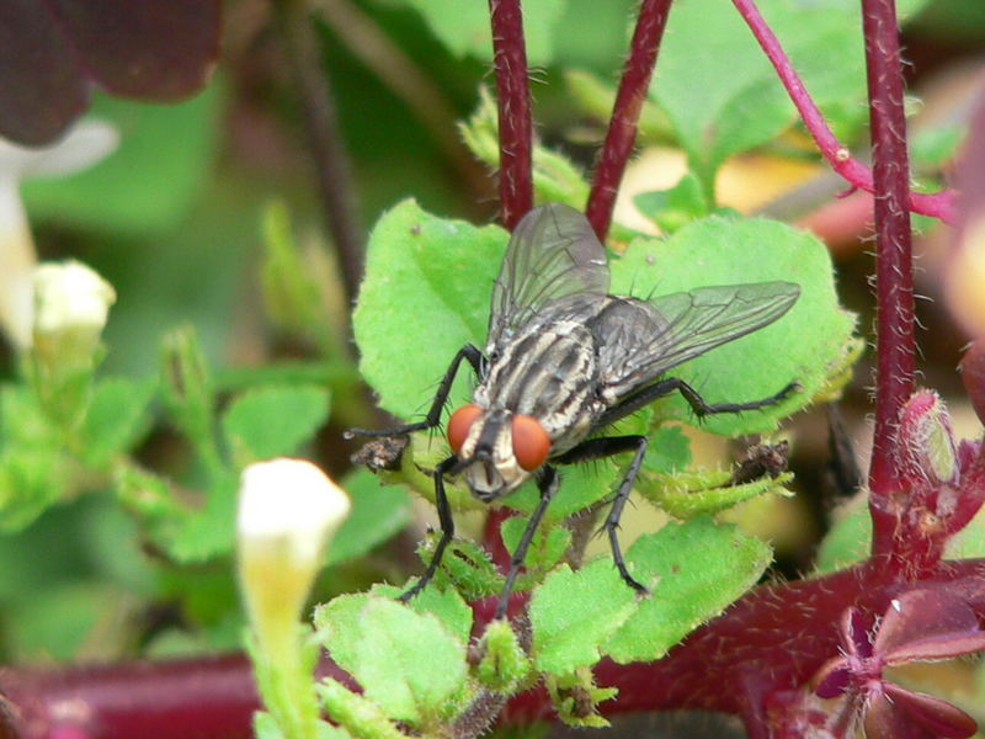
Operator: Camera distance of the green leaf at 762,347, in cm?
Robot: Approximately 7.7 cm
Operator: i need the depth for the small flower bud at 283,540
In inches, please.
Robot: Approximately 2.5 in
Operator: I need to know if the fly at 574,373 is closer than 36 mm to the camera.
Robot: No
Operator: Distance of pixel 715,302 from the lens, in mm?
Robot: Approximately 78 mm
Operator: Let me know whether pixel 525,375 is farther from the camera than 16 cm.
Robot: No
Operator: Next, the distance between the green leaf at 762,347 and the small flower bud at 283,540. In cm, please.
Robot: Approximately 2.2 cm
